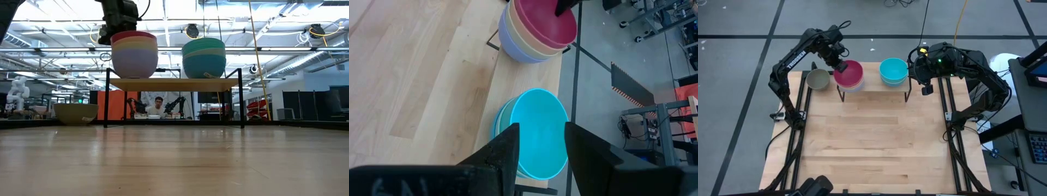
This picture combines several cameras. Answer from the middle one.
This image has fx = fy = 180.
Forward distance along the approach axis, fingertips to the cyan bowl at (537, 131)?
0.245 metres
